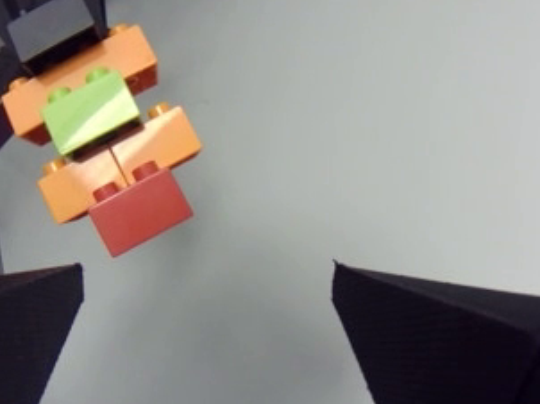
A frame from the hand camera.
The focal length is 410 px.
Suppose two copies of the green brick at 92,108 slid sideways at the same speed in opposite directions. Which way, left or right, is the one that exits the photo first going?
left

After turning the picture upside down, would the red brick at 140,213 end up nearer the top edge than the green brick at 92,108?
yes

